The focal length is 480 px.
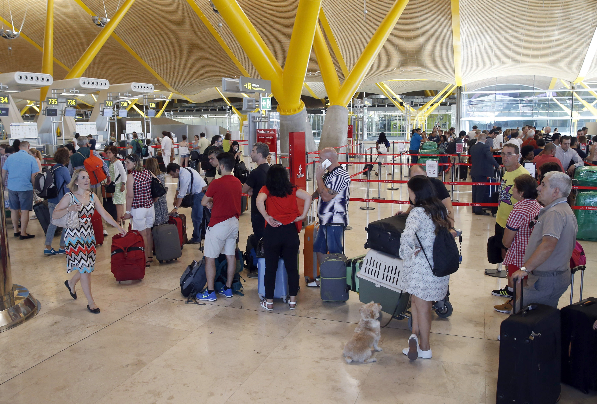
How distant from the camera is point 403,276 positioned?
4.01 metres

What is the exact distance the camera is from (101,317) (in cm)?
526

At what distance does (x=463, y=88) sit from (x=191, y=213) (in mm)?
36865

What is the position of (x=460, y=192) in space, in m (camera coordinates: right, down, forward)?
(4.89, -0.30, 14.18)

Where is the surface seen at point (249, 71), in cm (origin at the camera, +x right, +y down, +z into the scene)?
(-367, -984, 3604)

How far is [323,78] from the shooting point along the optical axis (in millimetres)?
19983

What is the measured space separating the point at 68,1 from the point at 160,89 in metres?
13.8

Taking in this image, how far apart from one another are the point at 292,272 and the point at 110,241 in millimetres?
4844

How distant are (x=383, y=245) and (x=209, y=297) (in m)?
2.26

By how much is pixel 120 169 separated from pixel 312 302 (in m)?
5.05

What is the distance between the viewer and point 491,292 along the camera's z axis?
571 cm

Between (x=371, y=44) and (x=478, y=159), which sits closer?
(x=478, y=159)

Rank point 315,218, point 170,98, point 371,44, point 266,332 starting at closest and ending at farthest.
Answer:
1. point 266,332
2. point 315,218
3. point 371,44
4. point 170,98

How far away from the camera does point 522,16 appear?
24.2m

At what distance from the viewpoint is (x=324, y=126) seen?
70.7 feet

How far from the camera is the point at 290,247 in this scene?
5.14 meters

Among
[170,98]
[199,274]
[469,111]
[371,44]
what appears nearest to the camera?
[199,274]

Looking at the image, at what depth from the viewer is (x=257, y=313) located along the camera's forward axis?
17.2 ft

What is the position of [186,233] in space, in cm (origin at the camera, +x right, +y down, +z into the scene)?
(-214, 61, 918)

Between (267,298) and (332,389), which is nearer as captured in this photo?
(332,389)

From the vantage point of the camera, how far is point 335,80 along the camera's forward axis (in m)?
20.3

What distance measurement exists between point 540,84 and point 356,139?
1713cm

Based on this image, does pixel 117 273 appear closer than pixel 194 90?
Yes
